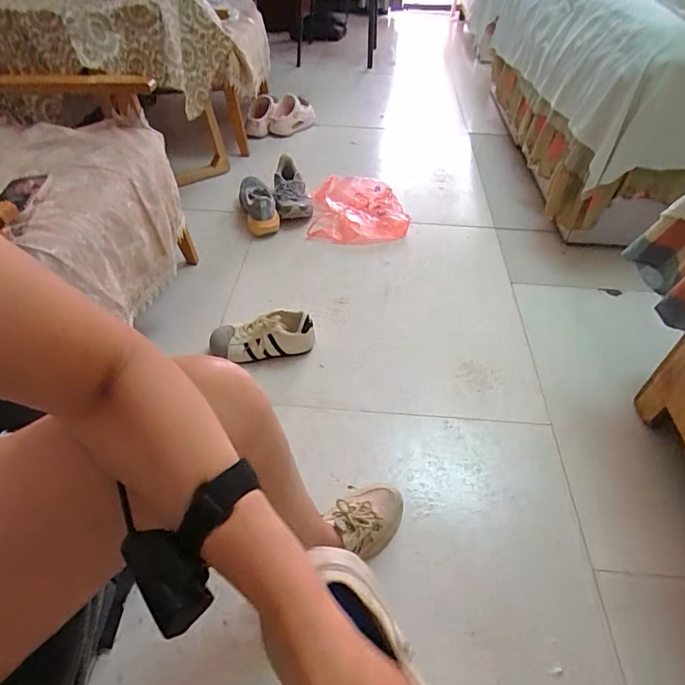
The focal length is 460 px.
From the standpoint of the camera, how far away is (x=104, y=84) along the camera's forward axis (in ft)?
3.440

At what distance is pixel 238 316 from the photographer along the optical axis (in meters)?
1.337

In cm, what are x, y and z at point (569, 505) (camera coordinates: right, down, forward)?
(42.3, 30.3, 86.1)

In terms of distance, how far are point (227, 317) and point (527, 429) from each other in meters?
0.844

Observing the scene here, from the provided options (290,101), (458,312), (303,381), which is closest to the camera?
(303,381)

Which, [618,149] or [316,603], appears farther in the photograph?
[618,149]

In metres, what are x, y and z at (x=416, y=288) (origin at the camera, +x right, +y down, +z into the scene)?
(0.199, -0.146, 1.252)

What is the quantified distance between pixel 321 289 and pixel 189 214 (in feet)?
1.774

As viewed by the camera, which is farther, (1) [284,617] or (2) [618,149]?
(2) [618,149]

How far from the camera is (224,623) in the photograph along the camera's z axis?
720 millimetres

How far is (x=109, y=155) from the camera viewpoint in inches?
37.73

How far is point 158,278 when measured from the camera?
1044mm

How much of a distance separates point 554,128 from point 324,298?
83.9 centimetres

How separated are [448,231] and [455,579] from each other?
0.986 meters

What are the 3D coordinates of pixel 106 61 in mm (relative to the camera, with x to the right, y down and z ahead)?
(-568, -676, 1115)

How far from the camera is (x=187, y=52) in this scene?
1.327m

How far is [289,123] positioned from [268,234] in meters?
0.795

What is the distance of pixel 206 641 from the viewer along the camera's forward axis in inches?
27.80

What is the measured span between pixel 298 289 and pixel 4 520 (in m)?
0.975

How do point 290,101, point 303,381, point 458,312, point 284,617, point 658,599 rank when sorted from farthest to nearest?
point 290,101 > point 458,312 > point 303,381 > point 658,599 > point 284,617

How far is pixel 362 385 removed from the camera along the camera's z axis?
1050mm

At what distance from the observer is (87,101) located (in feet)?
3.601

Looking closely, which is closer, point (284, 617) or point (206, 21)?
point (284, 617)
